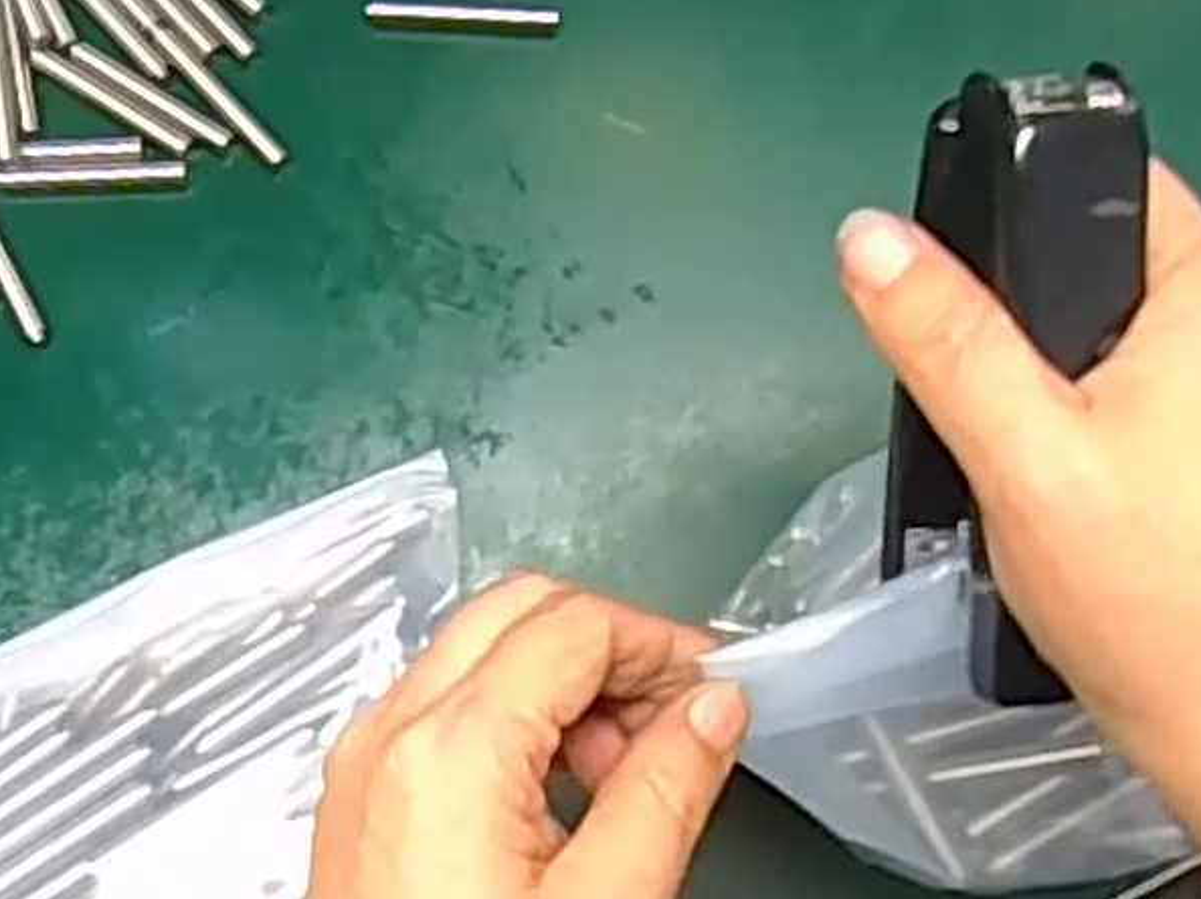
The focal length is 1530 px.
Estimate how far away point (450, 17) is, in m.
0.47
